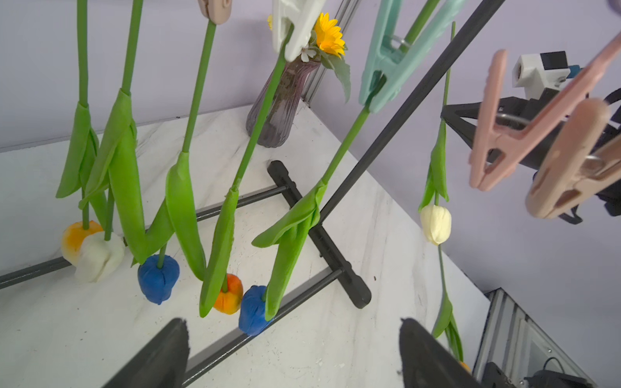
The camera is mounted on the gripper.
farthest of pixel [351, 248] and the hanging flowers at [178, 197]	pixel [351, 248]
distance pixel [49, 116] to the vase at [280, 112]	38.8 centimeters
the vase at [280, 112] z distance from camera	55.8 centimeters
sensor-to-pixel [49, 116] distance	38.5 centimeters
